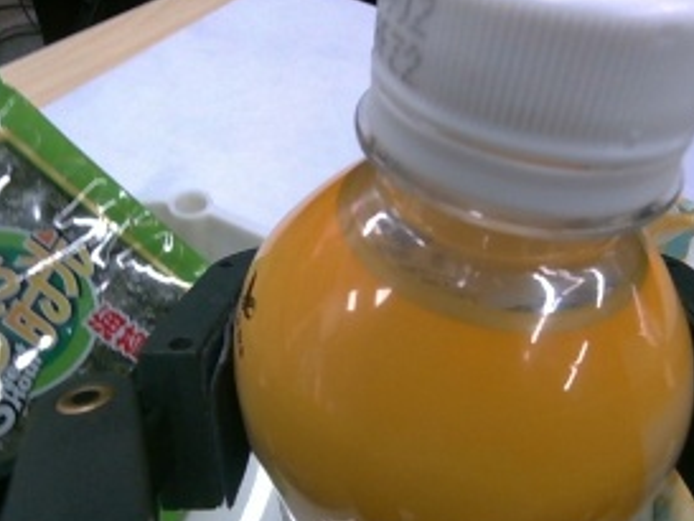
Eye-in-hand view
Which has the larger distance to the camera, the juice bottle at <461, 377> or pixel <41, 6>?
pixel <41, 6>

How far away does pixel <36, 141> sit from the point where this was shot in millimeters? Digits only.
180

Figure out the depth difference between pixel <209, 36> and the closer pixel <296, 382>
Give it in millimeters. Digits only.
324

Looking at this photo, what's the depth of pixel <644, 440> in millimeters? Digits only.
62

